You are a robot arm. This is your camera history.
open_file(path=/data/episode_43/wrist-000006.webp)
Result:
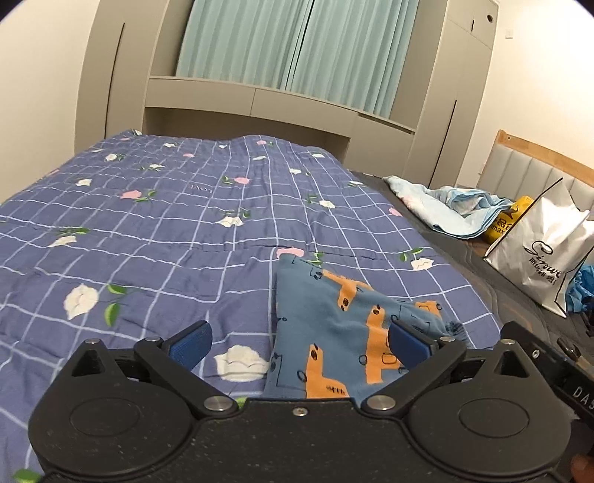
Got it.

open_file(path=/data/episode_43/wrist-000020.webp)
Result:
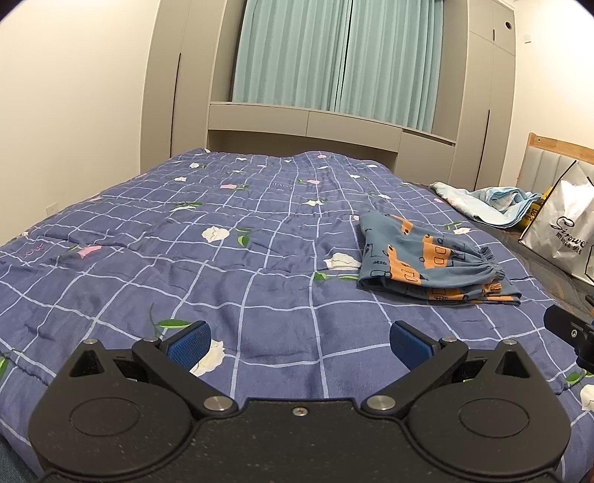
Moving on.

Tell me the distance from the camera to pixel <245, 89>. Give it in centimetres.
203.7 centimetres
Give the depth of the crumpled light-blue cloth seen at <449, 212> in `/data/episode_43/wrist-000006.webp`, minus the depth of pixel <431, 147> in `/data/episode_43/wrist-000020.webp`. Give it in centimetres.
-86.3 centimetres
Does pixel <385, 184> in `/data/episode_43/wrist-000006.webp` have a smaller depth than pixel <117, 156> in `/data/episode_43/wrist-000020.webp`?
yes
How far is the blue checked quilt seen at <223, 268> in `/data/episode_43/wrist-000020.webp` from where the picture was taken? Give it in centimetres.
33.3 centimetres
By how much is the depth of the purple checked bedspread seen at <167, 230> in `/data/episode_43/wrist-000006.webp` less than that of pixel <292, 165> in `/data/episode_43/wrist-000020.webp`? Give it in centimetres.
77.8 centimetres
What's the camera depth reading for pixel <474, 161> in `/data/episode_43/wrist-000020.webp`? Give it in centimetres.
186.9 centimetres
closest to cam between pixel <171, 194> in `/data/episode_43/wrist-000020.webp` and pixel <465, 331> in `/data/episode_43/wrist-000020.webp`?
pixel <465, 331> in `/data/episode_43/wrist-000020.webp`
